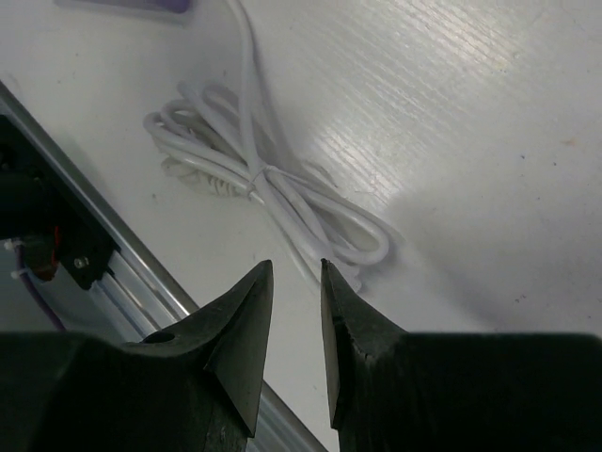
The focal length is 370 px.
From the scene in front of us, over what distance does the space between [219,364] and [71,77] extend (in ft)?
1.152

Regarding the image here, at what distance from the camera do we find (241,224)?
0.265m

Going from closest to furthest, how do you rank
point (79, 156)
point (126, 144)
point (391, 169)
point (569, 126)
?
point (569, 126), point (391, 169), point (126, 144), point (79, 156)

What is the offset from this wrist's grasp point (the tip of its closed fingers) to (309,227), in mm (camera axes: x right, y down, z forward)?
(6, -17, 54)

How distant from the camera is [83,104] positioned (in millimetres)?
320

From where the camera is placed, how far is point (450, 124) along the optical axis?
188 mm

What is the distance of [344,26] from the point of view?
203 millimetres

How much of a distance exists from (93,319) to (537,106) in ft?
1.369

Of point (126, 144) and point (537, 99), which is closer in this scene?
point (537, 99)

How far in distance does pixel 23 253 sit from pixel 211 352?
46.1 centimetres

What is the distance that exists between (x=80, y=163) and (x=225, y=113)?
181 mm

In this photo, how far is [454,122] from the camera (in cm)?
18.7

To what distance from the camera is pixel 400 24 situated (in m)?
0.189

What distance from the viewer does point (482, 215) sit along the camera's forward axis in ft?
0.623

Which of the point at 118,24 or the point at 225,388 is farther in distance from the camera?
the point at 118,24

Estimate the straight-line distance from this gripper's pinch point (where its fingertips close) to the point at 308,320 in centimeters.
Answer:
11.6

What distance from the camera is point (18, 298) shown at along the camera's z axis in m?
0.446

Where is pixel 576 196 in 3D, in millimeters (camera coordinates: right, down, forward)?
(124, -13, 169)

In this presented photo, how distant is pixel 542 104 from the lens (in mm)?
168

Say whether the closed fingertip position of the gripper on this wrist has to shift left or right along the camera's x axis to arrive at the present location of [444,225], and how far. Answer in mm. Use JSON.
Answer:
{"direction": "right", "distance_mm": 79}

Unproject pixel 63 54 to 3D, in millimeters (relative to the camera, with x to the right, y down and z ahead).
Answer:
(-214, -148, 319)

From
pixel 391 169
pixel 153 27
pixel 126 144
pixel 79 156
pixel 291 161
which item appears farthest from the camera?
pixel 79 156

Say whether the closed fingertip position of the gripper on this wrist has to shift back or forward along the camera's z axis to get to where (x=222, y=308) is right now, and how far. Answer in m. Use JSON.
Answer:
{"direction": "back", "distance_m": 0.054}

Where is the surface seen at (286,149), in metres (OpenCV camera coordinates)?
(-0.014, -0.048, 0.235)

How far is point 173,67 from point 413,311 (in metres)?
0.233

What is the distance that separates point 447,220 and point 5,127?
1.412 feet

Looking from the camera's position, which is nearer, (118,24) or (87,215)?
(118,24)
